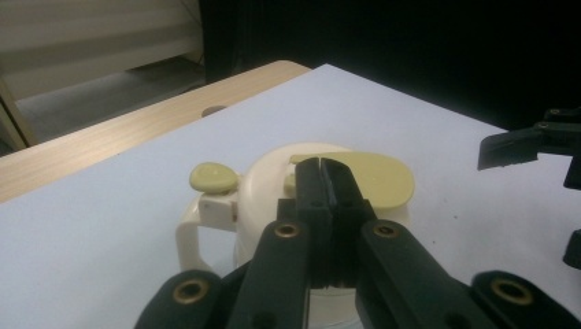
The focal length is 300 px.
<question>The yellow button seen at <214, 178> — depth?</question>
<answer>0.136 metres</answer>
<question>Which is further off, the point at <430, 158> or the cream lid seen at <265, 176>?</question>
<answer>the point at <430, 158></answer>
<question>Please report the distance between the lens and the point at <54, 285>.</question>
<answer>0.201 metres</answer>
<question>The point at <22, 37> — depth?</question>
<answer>1.056 metres</answer>
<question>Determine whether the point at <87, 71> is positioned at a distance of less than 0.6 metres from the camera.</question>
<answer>no</answer>
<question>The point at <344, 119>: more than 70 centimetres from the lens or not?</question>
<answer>no</answer>
